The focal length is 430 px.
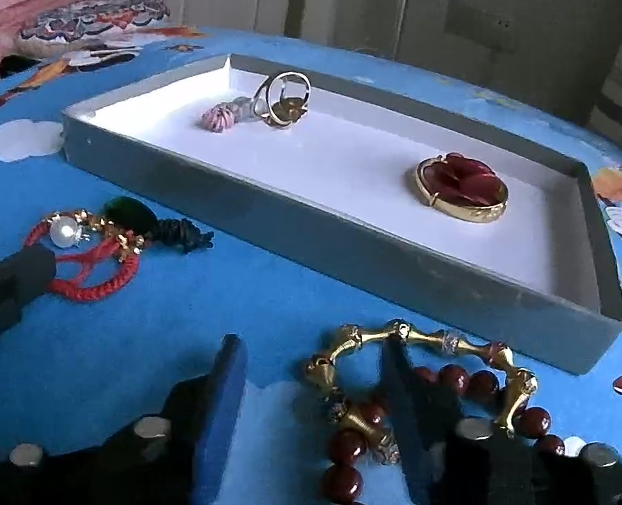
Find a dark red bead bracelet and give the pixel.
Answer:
(365, 500)

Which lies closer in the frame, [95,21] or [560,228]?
[560,228]

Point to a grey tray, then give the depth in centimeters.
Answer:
(310,230), 16.7 centimeters

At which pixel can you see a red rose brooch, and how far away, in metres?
[462,189], 0.222 metres

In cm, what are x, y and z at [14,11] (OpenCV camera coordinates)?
(-82.6, -66.2, 82.8)

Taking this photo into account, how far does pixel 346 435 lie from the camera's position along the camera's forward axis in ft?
0.374

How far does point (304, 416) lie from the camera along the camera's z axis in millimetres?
127

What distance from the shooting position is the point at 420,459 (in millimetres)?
76

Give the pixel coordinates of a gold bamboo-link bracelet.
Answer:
(421,341)

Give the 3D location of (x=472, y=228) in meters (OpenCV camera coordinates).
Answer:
(0.088, -0.013, 0.220)

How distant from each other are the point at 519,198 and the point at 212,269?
0.200m

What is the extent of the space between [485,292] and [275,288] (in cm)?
8.1

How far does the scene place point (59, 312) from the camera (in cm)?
14.2

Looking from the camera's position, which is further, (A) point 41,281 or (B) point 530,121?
(B) point 530,121

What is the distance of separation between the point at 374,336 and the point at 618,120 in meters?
0.693

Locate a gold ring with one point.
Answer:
[286, 102]

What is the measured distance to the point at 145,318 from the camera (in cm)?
14.8

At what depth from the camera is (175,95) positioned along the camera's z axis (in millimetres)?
287

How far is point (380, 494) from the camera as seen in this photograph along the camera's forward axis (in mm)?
108

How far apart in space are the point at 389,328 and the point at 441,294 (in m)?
0.025

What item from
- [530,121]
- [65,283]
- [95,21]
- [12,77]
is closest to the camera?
[65,283]

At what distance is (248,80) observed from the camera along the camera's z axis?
0.329 meters
